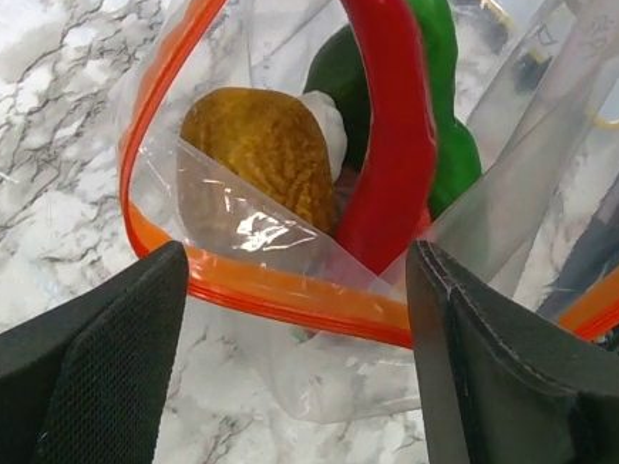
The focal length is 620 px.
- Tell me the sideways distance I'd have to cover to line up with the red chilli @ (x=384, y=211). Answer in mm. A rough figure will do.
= right 24
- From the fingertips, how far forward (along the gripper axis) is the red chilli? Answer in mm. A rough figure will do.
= 19
